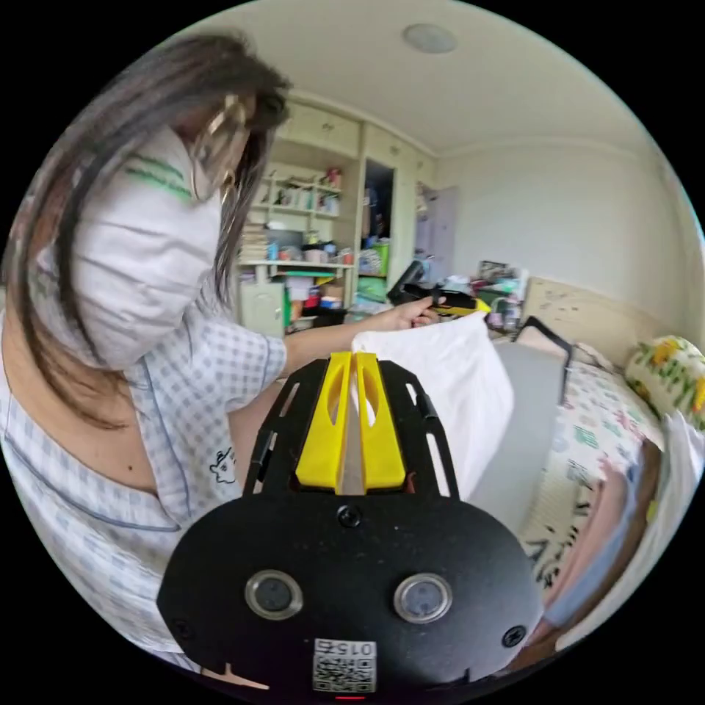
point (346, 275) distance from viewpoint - 229.9 centimetres
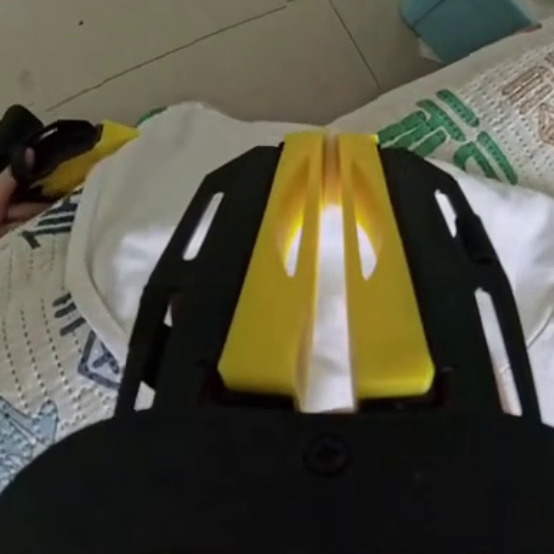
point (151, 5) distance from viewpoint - 63.9 centimetres
